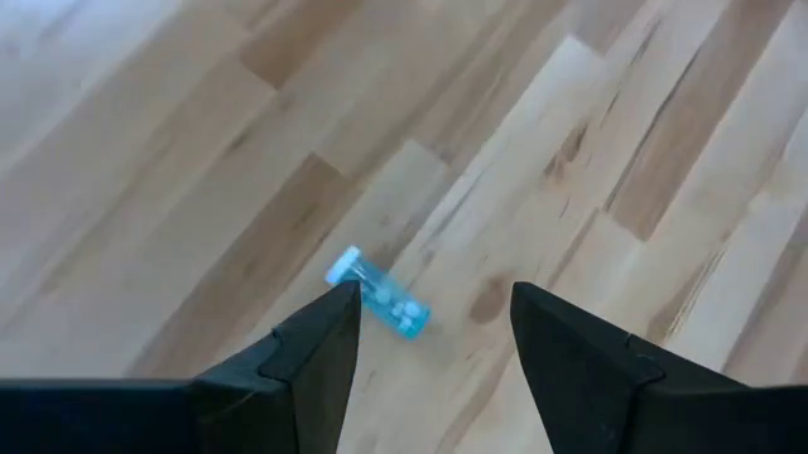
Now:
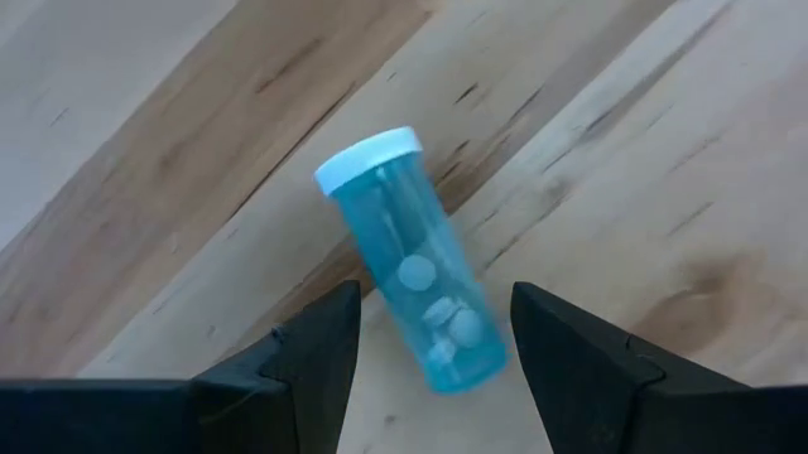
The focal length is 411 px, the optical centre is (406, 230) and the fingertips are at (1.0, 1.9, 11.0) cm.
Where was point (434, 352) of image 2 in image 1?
[402, 324]
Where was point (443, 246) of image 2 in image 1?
[388, 285]
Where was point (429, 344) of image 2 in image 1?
[398, 322]
